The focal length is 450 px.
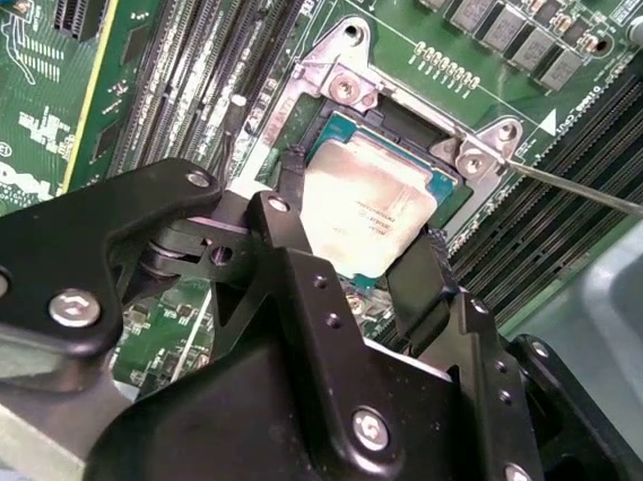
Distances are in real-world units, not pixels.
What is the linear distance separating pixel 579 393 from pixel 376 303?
0.09 meters

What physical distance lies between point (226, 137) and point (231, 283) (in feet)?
0.18

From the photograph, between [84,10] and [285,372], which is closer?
[285,372]

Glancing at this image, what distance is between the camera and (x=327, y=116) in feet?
0.44

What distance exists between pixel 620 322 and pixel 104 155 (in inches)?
6.89

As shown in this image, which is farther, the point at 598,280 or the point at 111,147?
the point at 598,280

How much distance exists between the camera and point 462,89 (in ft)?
0.43

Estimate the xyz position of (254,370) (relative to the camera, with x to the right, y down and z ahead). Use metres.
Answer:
(-0.010, 0.020, 0.069)

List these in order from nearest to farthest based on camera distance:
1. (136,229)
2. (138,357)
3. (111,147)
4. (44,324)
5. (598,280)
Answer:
(44,324) < (136,229) < (111,147) < (598,280) < (138,357)

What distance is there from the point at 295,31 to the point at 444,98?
0.156 feet

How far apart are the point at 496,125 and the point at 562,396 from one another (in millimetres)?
80

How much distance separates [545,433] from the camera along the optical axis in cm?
9.7

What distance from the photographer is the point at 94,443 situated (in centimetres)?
5.7

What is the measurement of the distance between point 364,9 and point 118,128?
79 millimetres

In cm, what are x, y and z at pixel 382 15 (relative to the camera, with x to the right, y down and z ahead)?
(1.7, -6.1, 12.1)

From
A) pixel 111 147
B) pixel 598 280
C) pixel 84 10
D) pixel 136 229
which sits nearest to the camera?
pixel 136 229

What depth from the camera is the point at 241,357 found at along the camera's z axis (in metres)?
0.07

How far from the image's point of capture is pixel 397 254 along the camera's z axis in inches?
6.06

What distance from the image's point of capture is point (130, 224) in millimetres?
81

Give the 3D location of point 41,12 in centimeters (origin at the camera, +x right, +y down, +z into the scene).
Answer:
(-7.8, -6.3, 12.3)

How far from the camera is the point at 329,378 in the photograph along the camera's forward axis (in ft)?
0.21

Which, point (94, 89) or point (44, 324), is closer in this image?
point (44, 324)

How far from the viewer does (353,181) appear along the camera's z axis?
0.14 metres
